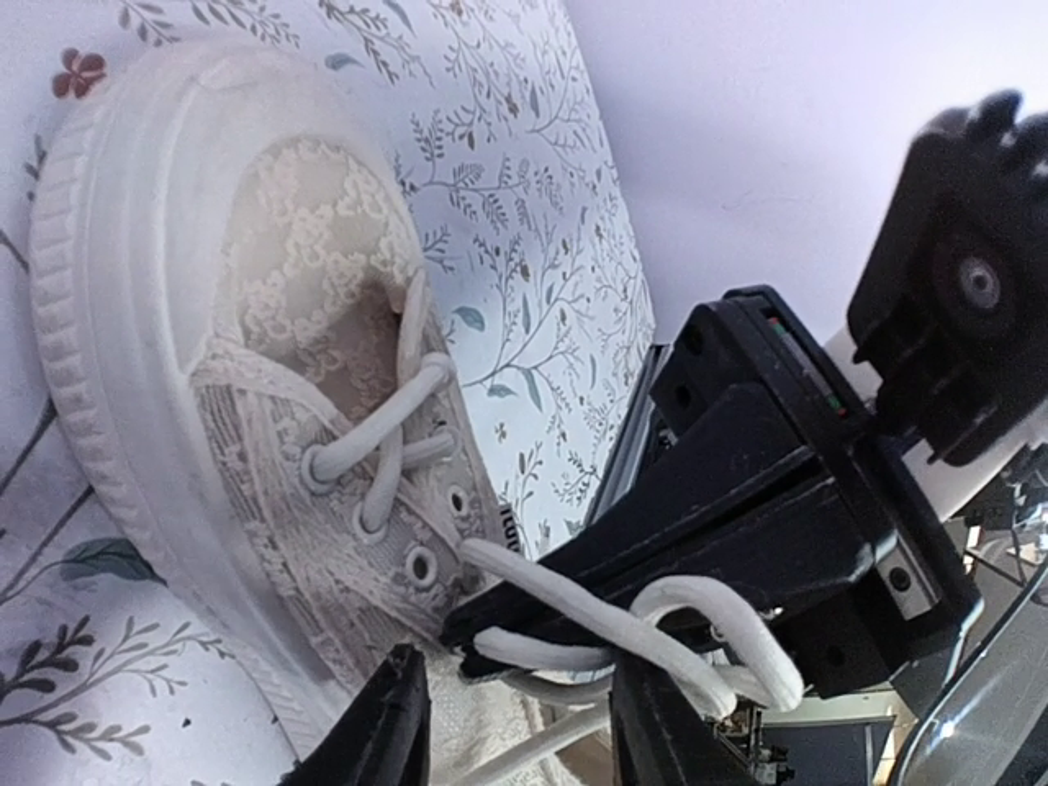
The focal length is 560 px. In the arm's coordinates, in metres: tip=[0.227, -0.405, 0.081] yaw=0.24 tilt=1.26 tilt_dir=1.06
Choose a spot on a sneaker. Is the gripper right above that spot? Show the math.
Sneaker: pixel (249, 369)
Where the gripper would land: (521, 667)
Error right in the image ≈ -0.043 m
Error up in the image ≈ 0.049 m
Image right, in the arm's axes = (cos(yaw), sin(yaw)) = (cos(0.24), sin(0.24)) = (0.971, 0.238)
Image up, in the arm's axes = (-sin(yaw), cos(yaw)) = (-0.238, 0.971)
Move = error right × image right + error up × image up = -0.043 × (0.971, 0.238) + 0.049 × (-0.238, 0.971) = (-0.053, 0.037) m
New position = tip + move = (0.227, -0.405) + (-0.053, 0.037) = (0.174, -0.368) m
Length of the move = √((-0.053)² + 0.037²) = 0.065 m
Lined up (within 0.02 m)? 0.065 ≥ 0.02, so no
